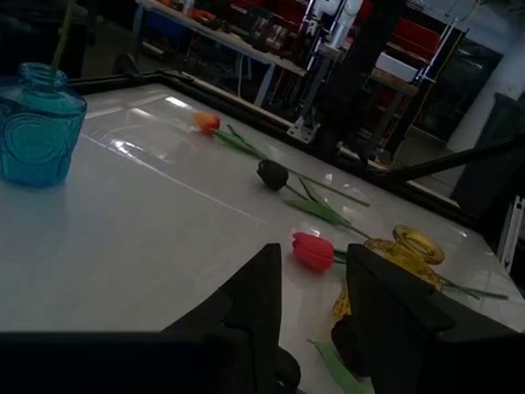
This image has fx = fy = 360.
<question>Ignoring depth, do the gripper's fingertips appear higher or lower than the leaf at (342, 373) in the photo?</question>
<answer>higher</answer>
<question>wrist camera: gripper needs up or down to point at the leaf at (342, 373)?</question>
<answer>down</answer>
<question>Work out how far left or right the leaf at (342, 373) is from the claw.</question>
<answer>right by 34 mm</answer>
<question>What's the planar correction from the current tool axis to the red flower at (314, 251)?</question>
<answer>right by 21 mm and down by 120 mm</answer>
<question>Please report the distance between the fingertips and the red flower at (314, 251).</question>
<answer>approximately 262 mm</answer>
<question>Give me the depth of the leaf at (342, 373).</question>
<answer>approximately 265 mm</answer>
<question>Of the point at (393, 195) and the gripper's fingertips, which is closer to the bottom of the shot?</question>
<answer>the gripper's fingertips</answer>
